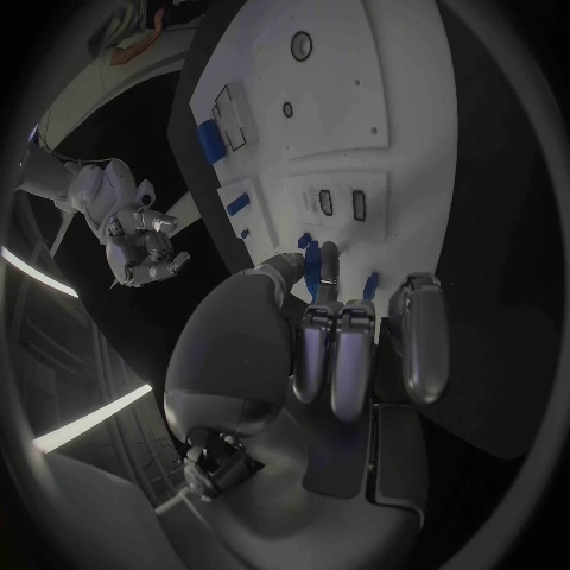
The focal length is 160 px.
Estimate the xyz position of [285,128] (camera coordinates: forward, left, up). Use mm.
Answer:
(134, 2, 125)

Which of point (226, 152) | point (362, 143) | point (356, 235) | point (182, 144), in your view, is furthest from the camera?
point (182, 144)

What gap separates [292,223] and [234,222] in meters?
0.169

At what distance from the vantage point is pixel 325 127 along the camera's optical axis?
0.108 m

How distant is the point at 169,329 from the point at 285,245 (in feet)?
4.251

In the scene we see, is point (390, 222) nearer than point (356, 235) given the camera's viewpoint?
Yes

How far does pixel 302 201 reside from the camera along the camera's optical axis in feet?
0.582

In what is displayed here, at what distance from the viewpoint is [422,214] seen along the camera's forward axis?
3.85 inches

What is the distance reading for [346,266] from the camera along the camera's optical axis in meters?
0.195

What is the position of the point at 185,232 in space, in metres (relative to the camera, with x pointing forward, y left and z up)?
(1.142, 0.828, 0.342)

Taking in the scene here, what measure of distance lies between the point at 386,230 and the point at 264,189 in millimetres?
176

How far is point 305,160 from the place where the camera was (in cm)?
15.0

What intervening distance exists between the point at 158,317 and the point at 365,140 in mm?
1449

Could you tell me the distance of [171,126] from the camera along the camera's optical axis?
34.5 centimetres

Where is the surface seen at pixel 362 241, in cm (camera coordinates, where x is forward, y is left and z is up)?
(15.8, -8.0, 3.6)

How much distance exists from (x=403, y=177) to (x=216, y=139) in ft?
0.866

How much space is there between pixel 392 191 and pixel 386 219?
0.019 metres

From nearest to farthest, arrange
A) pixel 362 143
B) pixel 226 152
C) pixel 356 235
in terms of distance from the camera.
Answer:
pixel 362 143, pixel 356 235, pixel 226 152

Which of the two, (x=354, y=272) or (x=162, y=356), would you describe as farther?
(x=162, y=356)

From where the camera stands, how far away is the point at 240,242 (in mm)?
430

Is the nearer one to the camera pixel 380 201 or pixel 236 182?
pixel 380 201

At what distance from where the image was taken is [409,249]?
0.122m

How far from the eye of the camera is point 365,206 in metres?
0.126
